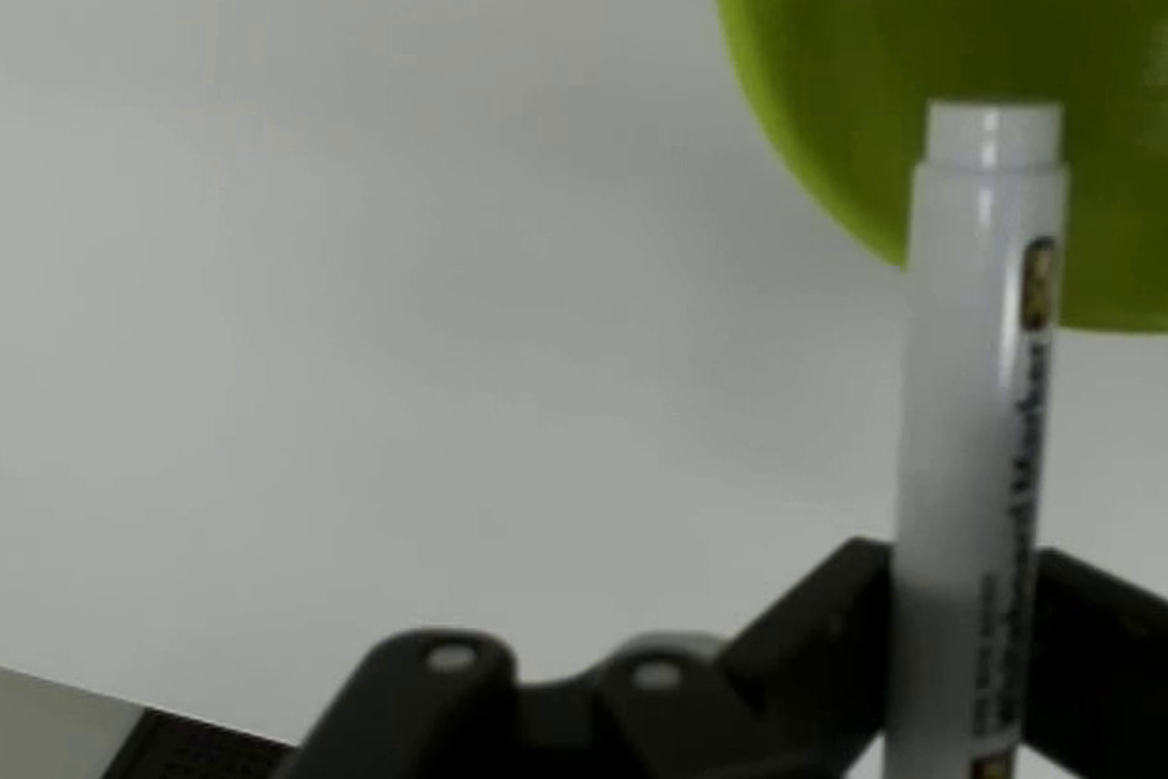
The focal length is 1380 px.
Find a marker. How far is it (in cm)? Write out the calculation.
Position in the image: (974, 491)
Endpoints: (896, 496), (1038, 504)
Span in the image = sqrt((1038 - 896)**2 + (504 - 496)**2) = 142 px
Physical span ~ 1.4 cm
Depth = focal length * physical span / span in the image = 1380 * 1.4 / 142 = 13.6 cm
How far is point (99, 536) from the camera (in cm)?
43.6
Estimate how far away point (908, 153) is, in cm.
17.0
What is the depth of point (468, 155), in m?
0.29
